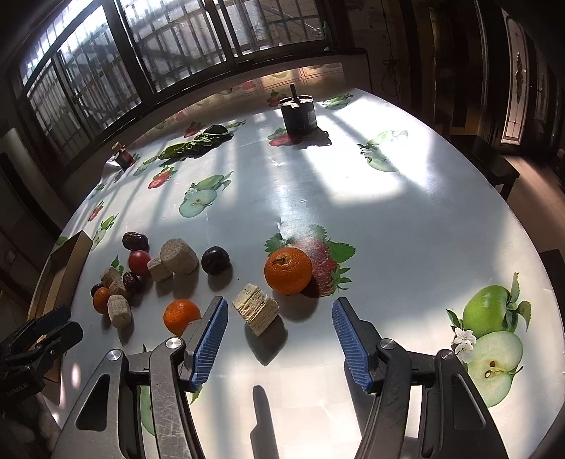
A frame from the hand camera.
To grasp the beige chunk at <255, 308>, what opening width is needed? Tell me briefly. Answer: The width across the beige chunk at <255, 308> works out to 3.0 cm.
So how far away from us is the large orange at <288, 270> in this picture? Tell me briefly. Answer: From where the picture was taken, the large orange at <288, 270> is about 14.8 cm away.
